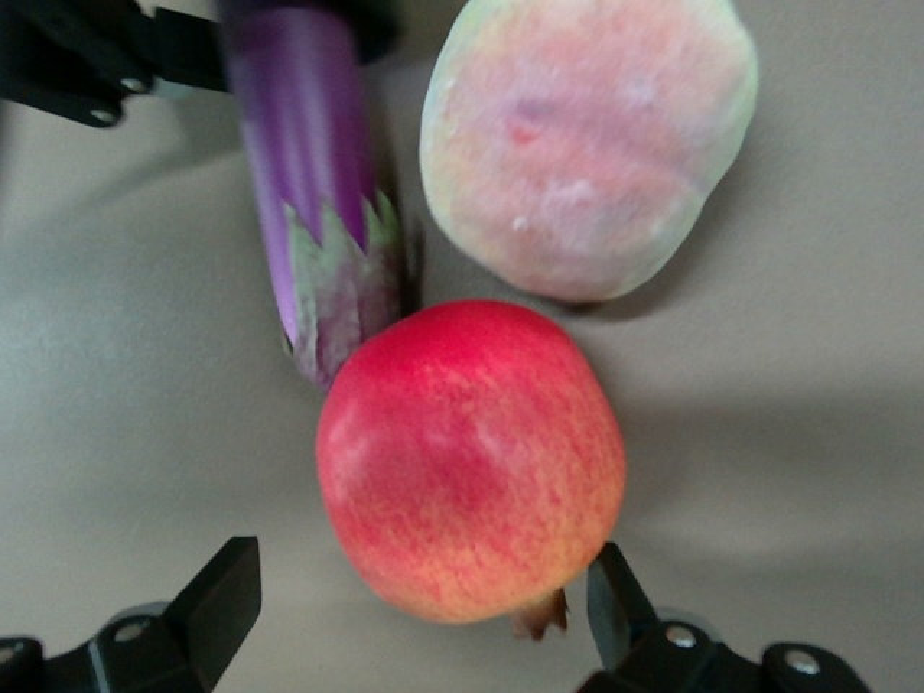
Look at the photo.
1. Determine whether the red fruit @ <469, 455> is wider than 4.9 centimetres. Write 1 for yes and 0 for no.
1
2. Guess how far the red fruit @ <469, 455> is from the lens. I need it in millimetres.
Roughly 115 millimetres from the viewpoint.
